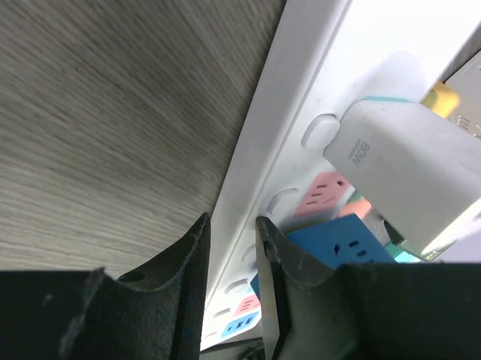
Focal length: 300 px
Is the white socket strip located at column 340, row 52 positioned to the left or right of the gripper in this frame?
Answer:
right
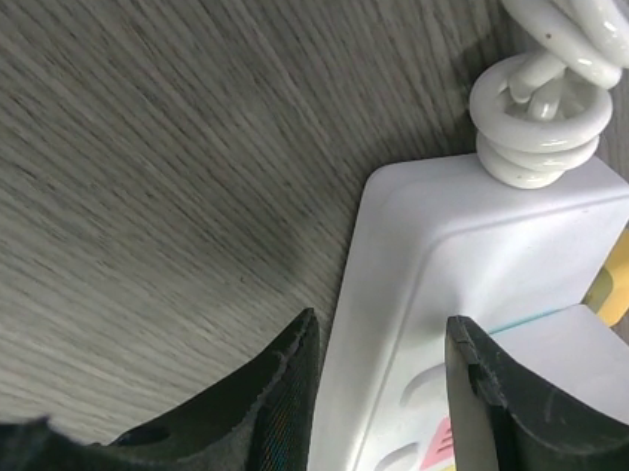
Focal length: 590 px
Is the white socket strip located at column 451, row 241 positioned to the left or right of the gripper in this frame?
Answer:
right
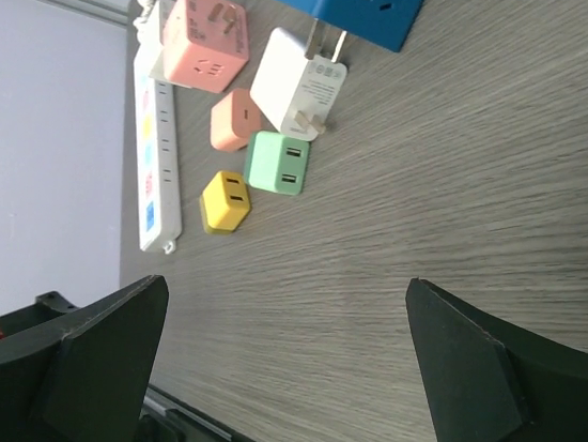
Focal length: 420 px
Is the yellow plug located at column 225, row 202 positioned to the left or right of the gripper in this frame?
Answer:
left
